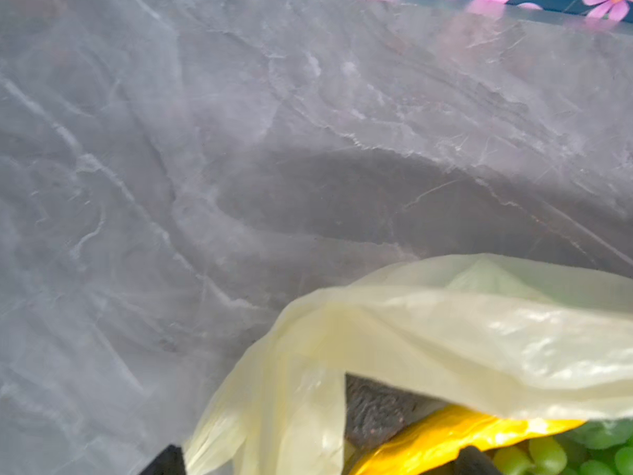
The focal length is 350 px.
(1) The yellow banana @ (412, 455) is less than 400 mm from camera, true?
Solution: Yes
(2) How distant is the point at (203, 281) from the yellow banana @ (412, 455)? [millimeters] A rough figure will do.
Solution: Roughly 170 mm
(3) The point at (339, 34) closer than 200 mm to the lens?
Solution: No
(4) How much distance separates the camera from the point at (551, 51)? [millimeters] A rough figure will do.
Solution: Roughly 344 mm
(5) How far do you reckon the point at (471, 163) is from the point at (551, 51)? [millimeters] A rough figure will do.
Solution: Roughly 149 mm
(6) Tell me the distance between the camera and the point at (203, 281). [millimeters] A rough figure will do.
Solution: Roughly 251 mm
